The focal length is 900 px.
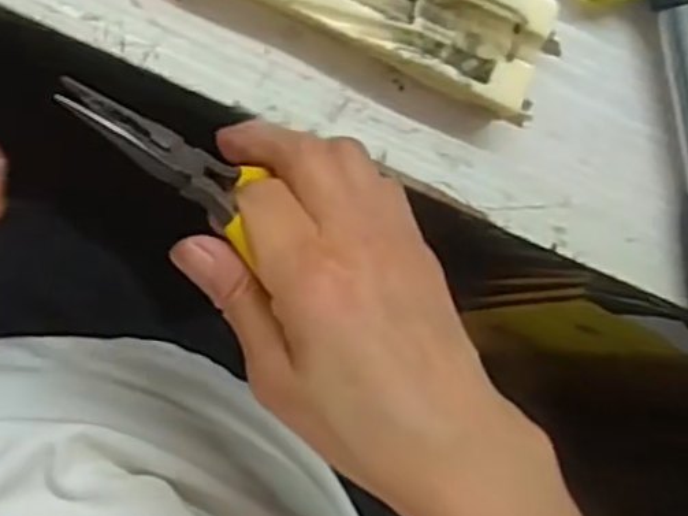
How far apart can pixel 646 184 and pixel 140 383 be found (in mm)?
227

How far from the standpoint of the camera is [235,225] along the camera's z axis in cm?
28.2

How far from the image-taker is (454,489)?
274 mm

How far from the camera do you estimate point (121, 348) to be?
404 mm

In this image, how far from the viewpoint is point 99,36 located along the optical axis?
0.313 metres

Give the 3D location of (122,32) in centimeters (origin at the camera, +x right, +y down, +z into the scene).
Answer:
(-8.2, -8.3, 31.4)

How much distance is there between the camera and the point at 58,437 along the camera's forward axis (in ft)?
1.095

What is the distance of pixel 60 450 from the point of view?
0.334 metres

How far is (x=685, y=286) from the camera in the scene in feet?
1.256

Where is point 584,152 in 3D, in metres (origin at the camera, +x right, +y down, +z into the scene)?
(0.093, -0.043, 0.369)

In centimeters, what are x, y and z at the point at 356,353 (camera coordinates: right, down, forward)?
(0.2, 2.7, 26.8)

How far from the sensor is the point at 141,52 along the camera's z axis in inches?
12.50

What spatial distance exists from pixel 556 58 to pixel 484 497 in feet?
0.576

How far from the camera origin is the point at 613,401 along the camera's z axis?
85.9 centimetres
